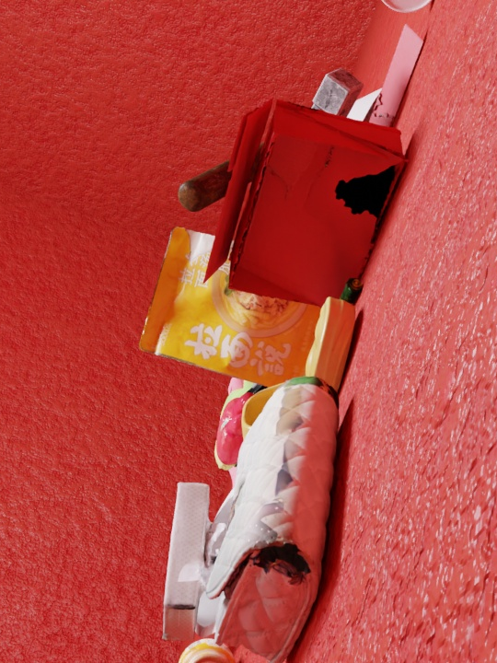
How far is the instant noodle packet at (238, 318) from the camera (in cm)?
104.7
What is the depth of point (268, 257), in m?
0.70
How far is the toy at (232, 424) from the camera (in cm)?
108.6
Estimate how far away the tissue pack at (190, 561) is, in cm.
107.5
